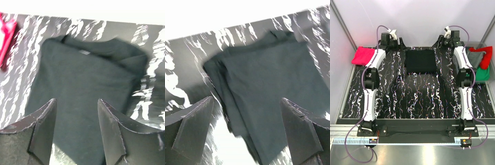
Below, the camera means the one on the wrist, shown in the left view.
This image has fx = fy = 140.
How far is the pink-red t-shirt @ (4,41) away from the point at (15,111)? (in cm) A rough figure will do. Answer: approx. 28cm
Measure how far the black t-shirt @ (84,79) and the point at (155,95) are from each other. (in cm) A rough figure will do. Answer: approx. 15cm
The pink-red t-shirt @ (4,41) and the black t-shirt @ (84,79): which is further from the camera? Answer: the pink-red t-shirt
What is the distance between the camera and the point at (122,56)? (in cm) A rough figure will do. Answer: approx. 27cm
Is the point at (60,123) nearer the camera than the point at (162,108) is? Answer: no
